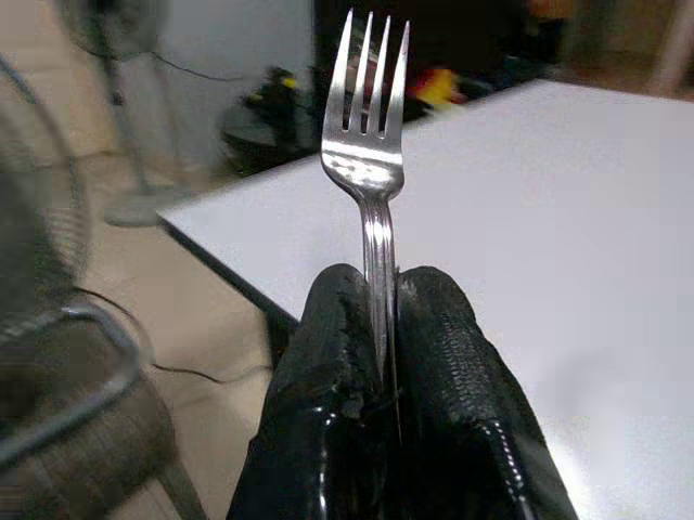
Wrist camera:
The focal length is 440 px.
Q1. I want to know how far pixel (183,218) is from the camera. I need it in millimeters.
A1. 365mm

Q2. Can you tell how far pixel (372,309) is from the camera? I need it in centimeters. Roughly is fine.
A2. 9cm

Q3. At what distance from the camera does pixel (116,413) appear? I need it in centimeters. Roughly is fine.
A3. 50cm

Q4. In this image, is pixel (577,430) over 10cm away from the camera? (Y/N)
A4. Y

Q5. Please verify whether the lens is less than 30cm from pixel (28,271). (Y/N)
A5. N

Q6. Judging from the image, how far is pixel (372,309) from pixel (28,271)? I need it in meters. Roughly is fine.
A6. 0.50m

